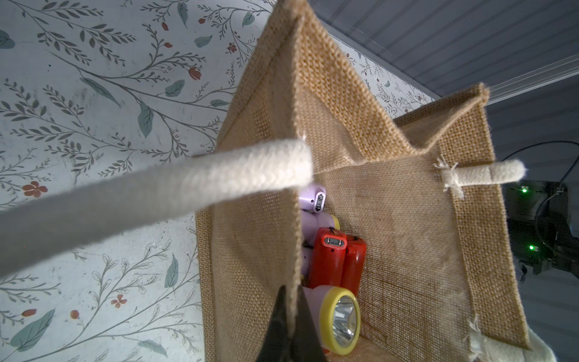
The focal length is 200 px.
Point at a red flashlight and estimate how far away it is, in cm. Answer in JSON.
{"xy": [330, 243], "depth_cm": 23.1}
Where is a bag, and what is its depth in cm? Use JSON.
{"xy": [439, 281], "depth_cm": 19.4}
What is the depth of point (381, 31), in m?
0.469
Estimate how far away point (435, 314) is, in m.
0.198
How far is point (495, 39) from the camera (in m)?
0.468
